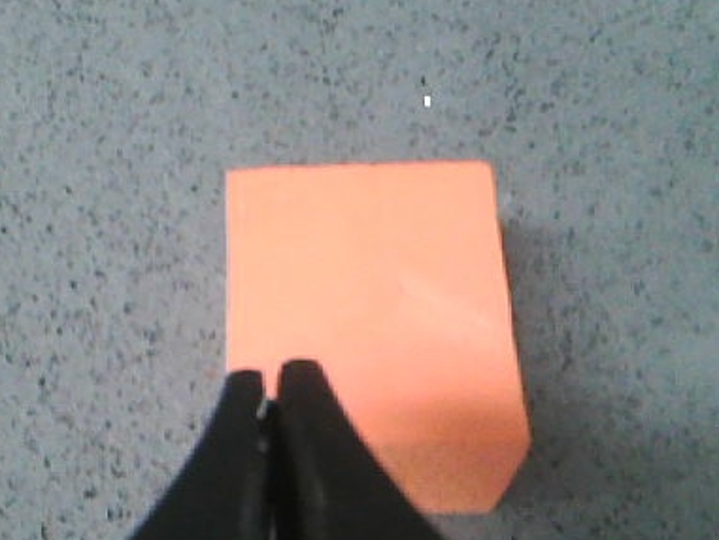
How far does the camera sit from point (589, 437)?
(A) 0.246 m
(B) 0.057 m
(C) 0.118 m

A

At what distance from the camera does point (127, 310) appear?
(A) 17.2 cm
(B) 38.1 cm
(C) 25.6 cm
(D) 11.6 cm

C

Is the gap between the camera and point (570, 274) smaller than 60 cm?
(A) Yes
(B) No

A

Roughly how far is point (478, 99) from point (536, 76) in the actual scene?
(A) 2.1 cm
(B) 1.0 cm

A

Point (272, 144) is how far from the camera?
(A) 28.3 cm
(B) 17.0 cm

A

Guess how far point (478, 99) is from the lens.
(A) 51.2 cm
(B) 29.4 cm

B

